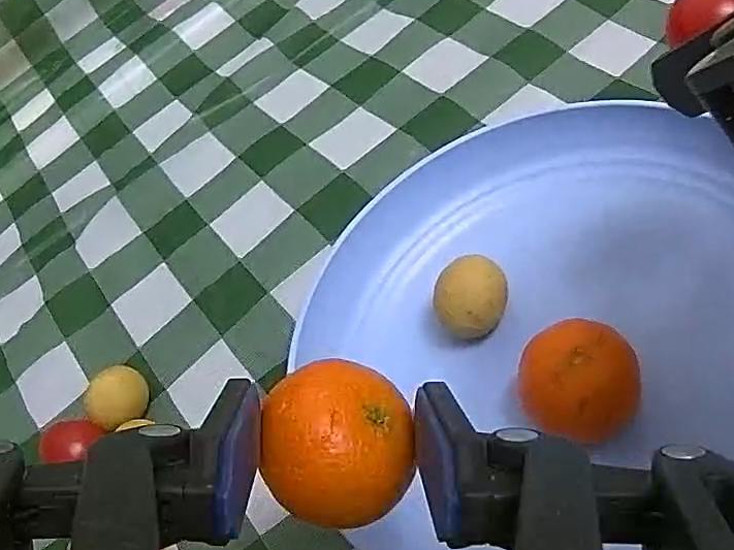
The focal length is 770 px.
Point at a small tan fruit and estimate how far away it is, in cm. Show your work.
Pixel: (471, 296)
Opposite edges: (470, 254), (470, 342)
Span in the image = 342 - 254 = 88 px
Actual span ~ 3.1 cm
Distance = focal length * actual span / span in the image = 770 * 3.1 / 88 = 27.1 cm
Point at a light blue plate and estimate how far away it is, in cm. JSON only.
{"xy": [723, 247], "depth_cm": 25.7}
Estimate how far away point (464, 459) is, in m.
0.11
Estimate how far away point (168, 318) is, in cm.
34.4
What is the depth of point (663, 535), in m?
0.08
